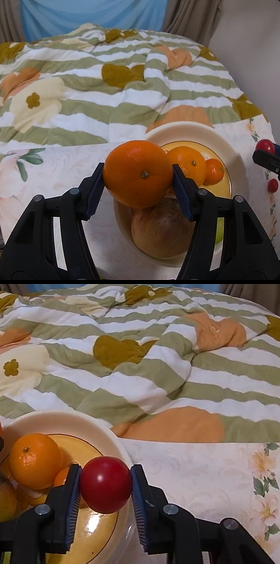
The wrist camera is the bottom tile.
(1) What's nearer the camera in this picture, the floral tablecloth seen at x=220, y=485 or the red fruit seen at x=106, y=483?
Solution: the red fruit
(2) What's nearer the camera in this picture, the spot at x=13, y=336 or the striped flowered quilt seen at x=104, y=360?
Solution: the striped flowered quilt seen at x=104, y=360
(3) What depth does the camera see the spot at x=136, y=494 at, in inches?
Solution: 4 in
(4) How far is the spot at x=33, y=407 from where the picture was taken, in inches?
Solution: 19 in
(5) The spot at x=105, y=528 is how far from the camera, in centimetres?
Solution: 17 cm
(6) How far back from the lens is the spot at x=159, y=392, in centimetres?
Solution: 45 cm
